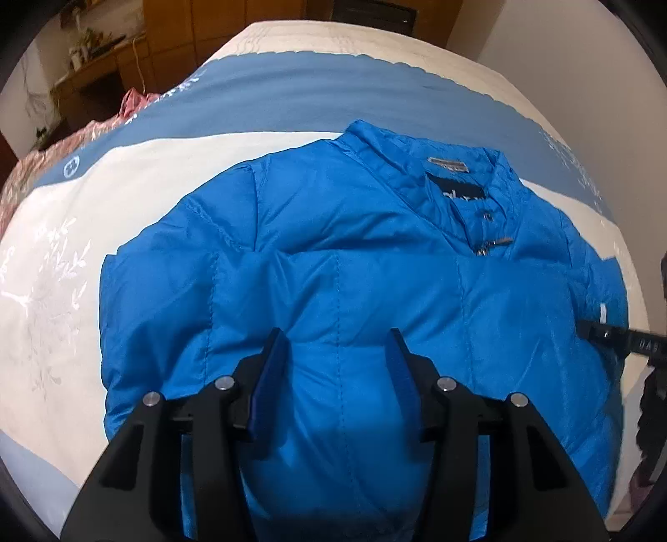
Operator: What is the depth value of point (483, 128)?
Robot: It's about 0.299 metres away.
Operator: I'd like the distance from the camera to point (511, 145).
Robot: About 0.301 metres from the camera.
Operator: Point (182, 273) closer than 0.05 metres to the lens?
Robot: No
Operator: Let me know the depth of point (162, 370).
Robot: The camera is 0.093 metres from point (162, 370).
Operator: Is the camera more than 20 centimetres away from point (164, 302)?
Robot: No
